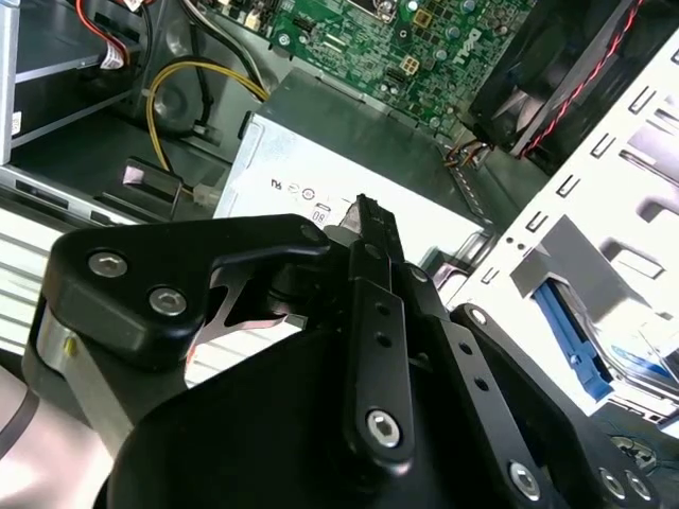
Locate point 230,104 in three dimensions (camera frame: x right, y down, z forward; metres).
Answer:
(-0.088, -0.120, 0.343)

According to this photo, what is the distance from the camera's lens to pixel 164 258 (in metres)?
0.085

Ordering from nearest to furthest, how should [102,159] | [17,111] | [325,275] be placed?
[325,275] < [17,111] < [102,159]

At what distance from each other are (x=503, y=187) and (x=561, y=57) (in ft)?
0.281

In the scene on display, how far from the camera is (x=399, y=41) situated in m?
0.304

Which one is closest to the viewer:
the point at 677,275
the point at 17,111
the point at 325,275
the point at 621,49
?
the point at 325,275

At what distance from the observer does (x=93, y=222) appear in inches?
8.79

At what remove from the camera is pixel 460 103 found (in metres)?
0.326

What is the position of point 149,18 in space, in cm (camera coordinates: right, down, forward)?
(-13.8, -17.0, 30.3)

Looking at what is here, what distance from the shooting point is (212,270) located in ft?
0.295

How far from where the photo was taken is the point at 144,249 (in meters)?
0.085

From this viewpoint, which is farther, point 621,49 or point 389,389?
point 621,49

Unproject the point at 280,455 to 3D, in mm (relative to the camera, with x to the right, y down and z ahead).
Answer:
(-9, 30, 62)

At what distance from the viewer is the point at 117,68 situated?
0.275 meters

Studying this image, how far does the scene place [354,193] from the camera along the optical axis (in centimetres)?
21.8

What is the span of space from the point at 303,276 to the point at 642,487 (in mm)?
85

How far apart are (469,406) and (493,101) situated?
0.225 meters

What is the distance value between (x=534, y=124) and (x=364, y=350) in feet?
0.539

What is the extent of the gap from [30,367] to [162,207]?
0.155m

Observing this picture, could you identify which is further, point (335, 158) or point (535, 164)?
point (535, 164)

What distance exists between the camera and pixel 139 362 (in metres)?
0.072

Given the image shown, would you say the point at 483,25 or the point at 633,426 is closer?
the point at 483,25

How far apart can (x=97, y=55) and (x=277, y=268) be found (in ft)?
0.787
